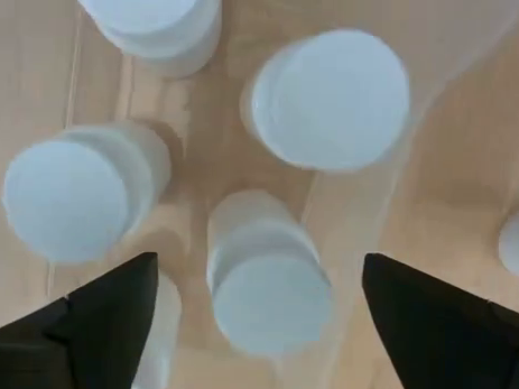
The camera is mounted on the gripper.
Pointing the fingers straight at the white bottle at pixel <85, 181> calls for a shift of 4.8 centimetres left and 2.6 centimetres up.
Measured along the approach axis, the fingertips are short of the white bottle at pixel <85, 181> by 0.6 centimetres.
